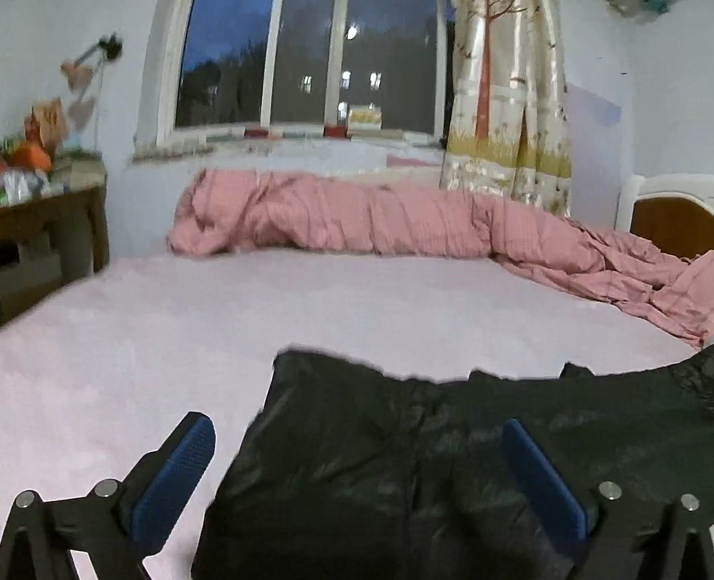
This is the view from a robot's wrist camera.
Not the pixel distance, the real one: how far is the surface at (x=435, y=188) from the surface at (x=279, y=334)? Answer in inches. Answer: 30 inches
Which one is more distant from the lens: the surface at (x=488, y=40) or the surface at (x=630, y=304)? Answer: The surface at (x=488, y=40)
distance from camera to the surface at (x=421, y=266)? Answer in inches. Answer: 34 inches
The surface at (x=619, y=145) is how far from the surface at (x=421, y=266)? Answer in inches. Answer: 53 inches
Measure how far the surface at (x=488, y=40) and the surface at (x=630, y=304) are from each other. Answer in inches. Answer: 40 inches
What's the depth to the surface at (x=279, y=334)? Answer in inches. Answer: 18 inches
